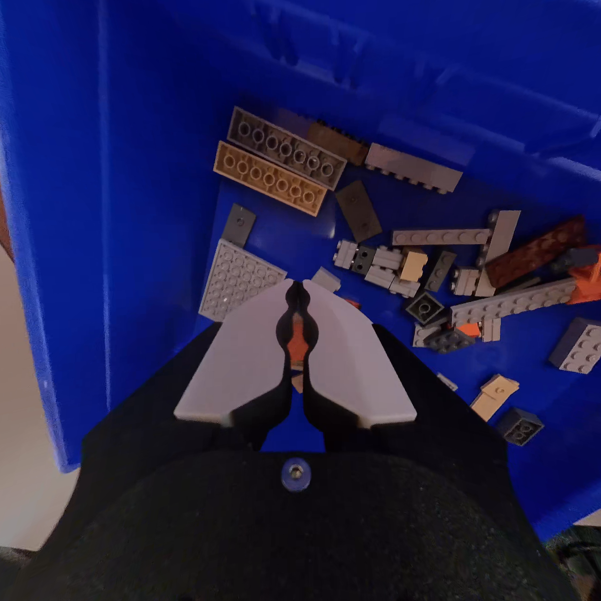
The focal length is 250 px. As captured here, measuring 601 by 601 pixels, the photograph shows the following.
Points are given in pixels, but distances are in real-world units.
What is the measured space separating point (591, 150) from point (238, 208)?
0.492 feet

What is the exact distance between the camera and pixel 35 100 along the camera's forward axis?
0.066m

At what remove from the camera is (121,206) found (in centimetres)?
10.1

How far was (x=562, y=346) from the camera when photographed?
15.7 cm

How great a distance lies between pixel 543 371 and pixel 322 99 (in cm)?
21.3

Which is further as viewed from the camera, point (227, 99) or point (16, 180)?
point (227, 99)

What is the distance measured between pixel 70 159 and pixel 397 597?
12.9cm

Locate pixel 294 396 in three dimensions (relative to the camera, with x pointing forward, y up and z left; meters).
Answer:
(0.208, -0.079, 0.005)

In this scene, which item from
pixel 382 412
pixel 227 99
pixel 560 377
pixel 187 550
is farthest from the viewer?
pixel 560 377

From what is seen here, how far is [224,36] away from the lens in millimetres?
86

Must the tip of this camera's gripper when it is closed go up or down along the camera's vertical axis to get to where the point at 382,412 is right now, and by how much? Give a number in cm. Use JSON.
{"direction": "down", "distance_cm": 3.8}

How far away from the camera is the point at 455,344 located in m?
0.158

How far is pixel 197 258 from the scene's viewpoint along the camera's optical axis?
16.7cm

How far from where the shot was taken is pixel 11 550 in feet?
1.163

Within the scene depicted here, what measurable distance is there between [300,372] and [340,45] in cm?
18.7

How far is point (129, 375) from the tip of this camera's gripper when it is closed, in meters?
0.113

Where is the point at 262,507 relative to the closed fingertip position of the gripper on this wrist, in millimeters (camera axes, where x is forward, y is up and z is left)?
(-99, -46, 5)

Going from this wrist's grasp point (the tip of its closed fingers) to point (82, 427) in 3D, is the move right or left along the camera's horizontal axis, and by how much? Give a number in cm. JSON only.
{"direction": "left", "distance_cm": 11.1}

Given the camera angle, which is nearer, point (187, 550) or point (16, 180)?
point (187, 550)

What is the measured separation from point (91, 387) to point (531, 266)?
23.7 cm

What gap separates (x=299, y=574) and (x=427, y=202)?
0.520ft

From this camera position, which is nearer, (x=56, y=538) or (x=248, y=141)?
(x=56, y=538)

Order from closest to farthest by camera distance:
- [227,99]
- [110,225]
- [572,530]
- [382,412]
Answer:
1. [382,412]
2. [110,225]
3. [227,99]
4. [572,530]

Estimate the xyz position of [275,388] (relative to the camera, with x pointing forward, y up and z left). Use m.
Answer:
(0.070, -0.024, 0.007)

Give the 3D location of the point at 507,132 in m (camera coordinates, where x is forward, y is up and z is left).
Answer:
(0.081, 0.054, -0.067)

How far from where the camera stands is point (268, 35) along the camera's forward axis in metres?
0.077

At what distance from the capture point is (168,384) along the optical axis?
0.231 ft
